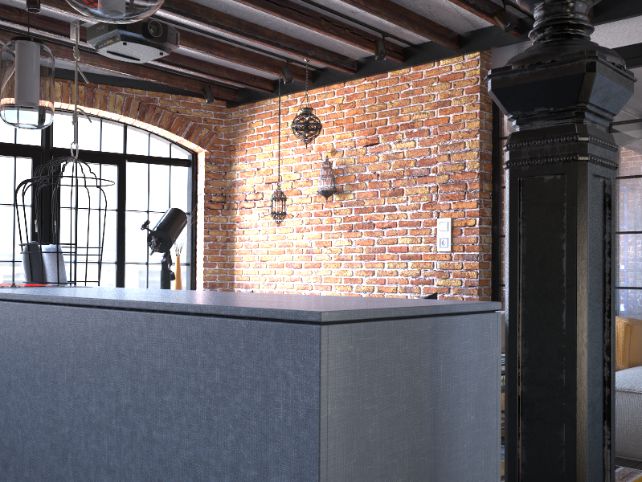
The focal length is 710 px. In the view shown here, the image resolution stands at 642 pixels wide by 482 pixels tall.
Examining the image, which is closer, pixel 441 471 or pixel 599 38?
pixel 441 471

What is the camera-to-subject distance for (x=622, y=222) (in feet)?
15.7

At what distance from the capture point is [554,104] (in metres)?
1.21

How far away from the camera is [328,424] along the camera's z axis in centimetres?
118

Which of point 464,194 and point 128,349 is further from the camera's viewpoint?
point 464,194

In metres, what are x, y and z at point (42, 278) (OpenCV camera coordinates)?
(-1.91, 0.26, 4.96)

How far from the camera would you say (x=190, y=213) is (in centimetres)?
742

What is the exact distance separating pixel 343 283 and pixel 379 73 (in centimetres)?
181

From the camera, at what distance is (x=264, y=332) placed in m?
1.27

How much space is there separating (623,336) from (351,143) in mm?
2901

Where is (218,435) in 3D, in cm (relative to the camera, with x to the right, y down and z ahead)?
(-19, 37, 134)

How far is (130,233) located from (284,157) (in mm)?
38345

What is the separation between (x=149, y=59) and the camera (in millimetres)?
4344

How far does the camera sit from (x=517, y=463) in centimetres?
123

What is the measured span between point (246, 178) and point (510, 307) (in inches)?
238

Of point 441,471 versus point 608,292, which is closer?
point 608,292

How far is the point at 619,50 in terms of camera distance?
15.8ft

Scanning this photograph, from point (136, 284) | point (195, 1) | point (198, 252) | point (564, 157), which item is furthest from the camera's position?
point (136, 284)

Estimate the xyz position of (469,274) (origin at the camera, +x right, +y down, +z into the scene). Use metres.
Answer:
(1.12, 0.25, 5.35)

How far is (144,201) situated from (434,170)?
39965mm

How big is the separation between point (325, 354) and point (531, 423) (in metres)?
0.38

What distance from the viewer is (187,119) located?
23.5 ft

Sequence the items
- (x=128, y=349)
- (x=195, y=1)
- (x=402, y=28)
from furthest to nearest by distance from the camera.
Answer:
1. (x=402, y=28)
2. (x=195, y=1)
3. (x=128, y=349)
